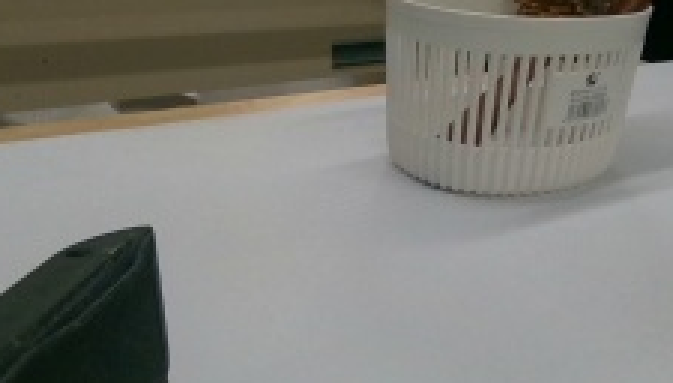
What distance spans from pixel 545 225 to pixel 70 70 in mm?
1288

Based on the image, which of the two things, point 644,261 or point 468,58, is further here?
point 468,58

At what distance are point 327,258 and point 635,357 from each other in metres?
0.14

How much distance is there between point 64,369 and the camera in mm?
69

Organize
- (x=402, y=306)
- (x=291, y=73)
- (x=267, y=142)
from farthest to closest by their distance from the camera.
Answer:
1. (x=291, y=73)
2. (x=267, y=142)
3. (x=402, y=306)

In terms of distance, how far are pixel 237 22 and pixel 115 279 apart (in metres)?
1.50

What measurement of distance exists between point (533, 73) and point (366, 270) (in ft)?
0.44

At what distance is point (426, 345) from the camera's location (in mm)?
244

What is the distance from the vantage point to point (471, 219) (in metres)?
0.34

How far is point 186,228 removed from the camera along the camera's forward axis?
0.33 meters

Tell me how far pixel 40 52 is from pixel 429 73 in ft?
4.02

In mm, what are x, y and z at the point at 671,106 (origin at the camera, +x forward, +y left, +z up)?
(523, -283, 72)

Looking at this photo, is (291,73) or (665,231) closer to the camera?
(665,231)

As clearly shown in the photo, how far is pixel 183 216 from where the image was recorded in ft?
1.12

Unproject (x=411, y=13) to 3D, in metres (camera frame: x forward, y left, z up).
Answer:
(0.341, -0.040, 0.093)

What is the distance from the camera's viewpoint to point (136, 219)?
0.34 metres

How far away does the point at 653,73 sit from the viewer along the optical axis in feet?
2.05

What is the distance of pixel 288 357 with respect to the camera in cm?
24.0

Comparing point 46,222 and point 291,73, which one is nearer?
point 46,222

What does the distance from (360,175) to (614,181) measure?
156mm

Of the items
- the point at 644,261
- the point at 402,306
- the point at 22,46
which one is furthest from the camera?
the point at 22,46

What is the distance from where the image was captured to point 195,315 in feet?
0.87

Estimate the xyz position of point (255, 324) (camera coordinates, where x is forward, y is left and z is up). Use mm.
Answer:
(258, 31, -52)
